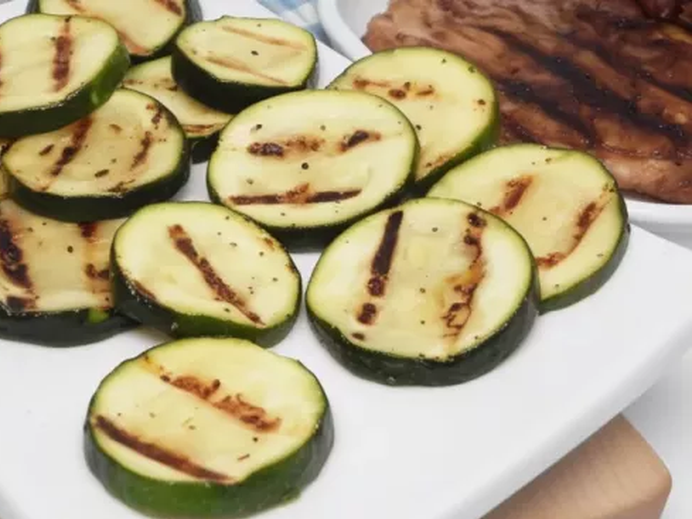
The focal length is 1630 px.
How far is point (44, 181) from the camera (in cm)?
42.9
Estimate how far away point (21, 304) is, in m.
0.398
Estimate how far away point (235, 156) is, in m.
0.444
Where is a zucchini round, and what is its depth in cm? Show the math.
Pixel: (208, 429)
Edge pixels: (87, 437), (330, 423)
Size in the image = sqrt((330 - 87)^2 + (437 - 423)^2) = 243 px
Real size: about 5.4 cm
Distance = focal length * real size / size in the image = 1630 * 5.4 / 243 = 36.2 cm
